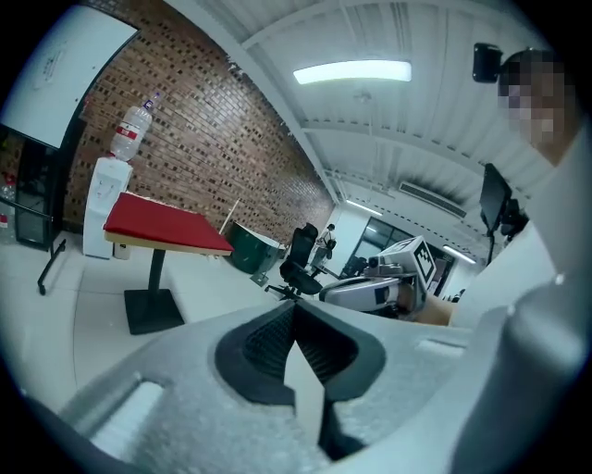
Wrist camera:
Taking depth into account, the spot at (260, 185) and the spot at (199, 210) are 1.05 m apart.
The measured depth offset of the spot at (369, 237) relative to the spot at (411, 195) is 2.39 m.
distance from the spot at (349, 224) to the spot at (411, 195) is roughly 2.67 m
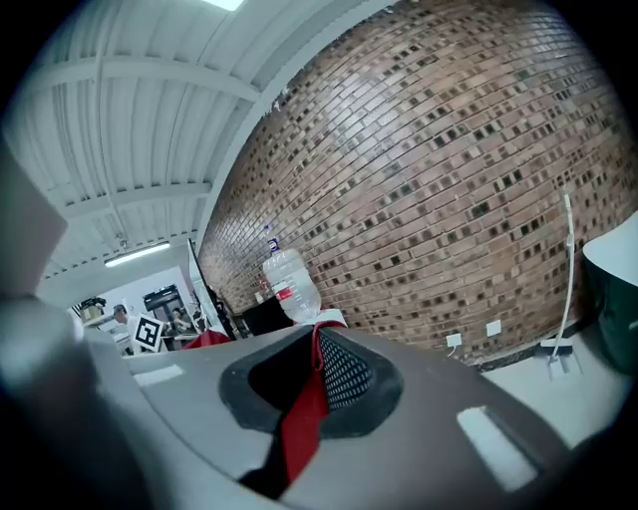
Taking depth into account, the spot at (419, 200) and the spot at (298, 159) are 0.78 m apart.
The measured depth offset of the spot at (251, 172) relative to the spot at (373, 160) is 0.54 m.
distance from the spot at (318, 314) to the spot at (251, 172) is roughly 1.31 m
